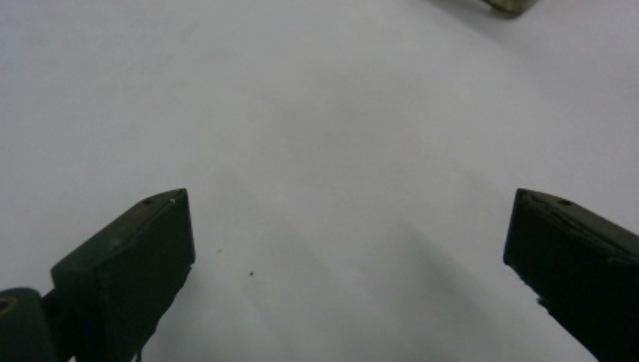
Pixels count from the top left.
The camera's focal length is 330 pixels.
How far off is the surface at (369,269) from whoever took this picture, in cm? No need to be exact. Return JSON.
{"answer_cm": 12}
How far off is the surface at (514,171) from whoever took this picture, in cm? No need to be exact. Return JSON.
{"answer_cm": 14}
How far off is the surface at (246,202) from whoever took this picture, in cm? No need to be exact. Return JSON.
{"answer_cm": 13}
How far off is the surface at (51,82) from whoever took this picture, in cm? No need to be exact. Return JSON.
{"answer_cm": 15}
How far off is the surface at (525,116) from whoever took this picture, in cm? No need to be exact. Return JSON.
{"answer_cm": 15}
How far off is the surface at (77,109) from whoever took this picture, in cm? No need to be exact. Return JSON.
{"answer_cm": 14}
